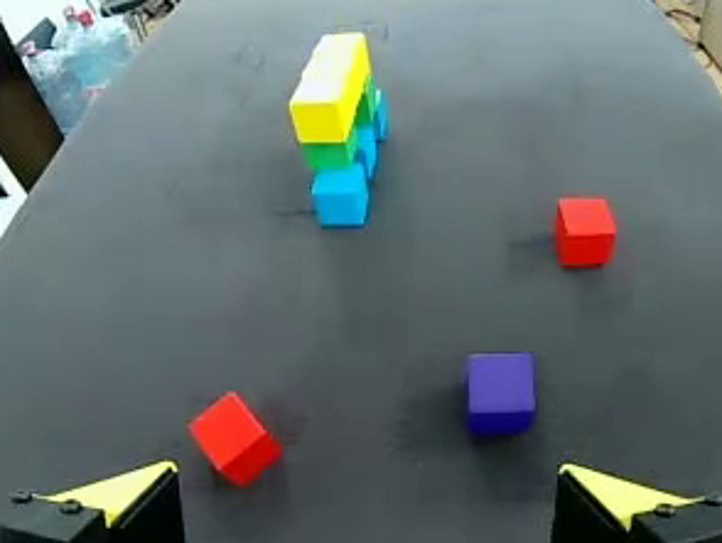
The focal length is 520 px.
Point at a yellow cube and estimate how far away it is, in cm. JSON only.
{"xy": [327, 94], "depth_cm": 29.1}
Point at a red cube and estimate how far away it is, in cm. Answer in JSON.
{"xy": [229, 431], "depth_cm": 23.7}
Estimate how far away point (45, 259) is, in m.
0.377
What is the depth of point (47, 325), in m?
0.332
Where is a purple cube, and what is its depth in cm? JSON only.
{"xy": [502, 396], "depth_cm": 22.9}
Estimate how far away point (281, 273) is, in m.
0.330
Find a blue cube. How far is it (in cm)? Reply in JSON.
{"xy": [337, 187], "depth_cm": 32.6}
